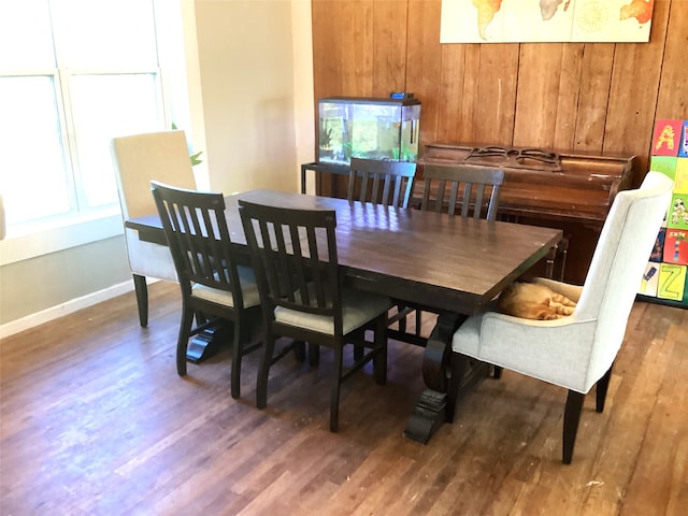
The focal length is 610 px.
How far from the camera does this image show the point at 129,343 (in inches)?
128

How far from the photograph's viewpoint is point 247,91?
448 cm

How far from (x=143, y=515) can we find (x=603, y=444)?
5.62 ft

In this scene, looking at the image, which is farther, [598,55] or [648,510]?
[598,55]

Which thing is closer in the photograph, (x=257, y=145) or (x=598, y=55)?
(x=598, y=55)

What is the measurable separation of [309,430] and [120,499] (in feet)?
2.43

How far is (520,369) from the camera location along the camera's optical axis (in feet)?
7.34

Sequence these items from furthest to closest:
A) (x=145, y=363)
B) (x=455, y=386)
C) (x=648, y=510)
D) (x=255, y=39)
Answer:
(x=255, y=39) → (x=145, y=363) → (x=455, y=386) → (x=648, y=510)

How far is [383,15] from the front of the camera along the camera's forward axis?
439 cm

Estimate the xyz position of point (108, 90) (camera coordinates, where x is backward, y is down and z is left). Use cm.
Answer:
(-385, -106, 150)

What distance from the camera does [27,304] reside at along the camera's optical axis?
3434 millimetres

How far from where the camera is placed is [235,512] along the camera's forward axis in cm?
201

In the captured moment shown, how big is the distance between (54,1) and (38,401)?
2.23m

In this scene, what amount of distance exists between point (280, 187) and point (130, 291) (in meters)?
1.56

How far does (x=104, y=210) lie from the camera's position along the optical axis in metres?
3.88

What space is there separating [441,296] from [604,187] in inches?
72.2

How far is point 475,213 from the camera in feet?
9.57

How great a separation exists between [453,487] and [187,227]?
4.78 feet

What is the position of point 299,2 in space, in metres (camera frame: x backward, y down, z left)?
(-4.70, -1.98, 0.35)

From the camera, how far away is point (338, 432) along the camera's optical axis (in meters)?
2.45

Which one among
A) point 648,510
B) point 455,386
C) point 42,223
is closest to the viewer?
point 648,510

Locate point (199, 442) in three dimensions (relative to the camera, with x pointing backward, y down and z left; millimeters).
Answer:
(-2391, 725, 569)

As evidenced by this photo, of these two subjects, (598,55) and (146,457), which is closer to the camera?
(146,457)
